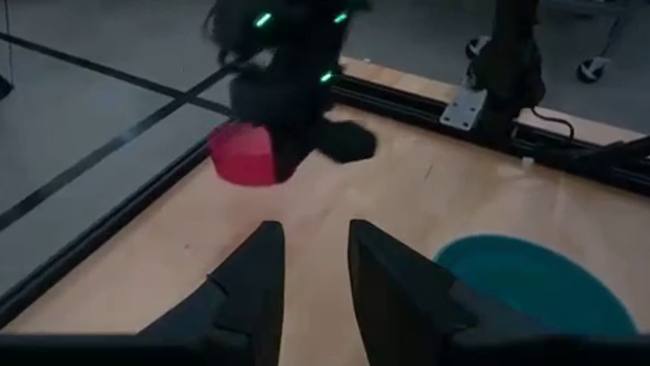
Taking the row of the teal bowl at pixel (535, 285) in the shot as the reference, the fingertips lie above it.
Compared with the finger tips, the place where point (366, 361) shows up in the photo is lower.
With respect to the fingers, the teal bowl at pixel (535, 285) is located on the right.
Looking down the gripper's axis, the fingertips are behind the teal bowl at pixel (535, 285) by 235 mm.
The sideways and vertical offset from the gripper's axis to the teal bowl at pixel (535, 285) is 211 mm to the right and 175 mm down.
